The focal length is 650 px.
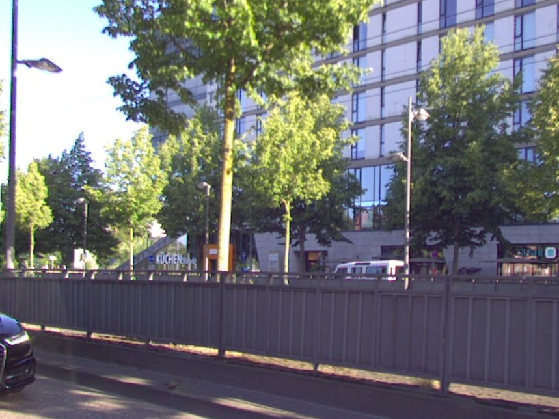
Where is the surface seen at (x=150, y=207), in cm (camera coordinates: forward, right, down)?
(3063, -593, -5)

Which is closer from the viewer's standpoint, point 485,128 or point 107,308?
point 107,308

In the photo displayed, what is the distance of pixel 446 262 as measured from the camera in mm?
46195

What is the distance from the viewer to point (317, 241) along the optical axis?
55308 millimetres

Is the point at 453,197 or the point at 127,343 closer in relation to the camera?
the point at 127,343

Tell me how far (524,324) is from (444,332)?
2.24ft

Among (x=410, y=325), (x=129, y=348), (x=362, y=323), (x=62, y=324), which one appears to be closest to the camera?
(x=410, y=325)

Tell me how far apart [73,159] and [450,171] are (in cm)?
3847

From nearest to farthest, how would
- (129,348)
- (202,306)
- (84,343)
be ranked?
(202,306) < (129,348) < (84,343)

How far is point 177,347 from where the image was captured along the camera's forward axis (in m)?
8.04

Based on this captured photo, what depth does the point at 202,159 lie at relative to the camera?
1710 inches

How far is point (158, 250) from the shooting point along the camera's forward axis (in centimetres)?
7230

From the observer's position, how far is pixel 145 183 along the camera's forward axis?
96.8ft

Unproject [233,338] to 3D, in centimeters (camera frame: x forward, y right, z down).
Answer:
(700, -48, 136)

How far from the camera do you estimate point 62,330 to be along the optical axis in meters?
10.3

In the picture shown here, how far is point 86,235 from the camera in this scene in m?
58.4

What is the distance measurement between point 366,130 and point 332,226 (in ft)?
55.4

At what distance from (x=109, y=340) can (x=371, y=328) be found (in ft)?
14.2

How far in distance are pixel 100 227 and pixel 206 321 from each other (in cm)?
5604

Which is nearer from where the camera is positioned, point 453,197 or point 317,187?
point 317,187

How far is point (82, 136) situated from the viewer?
61.6 metres

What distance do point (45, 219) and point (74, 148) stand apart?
2332cm

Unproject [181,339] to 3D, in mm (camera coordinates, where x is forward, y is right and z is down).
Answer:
(7682, -1143, 1501)
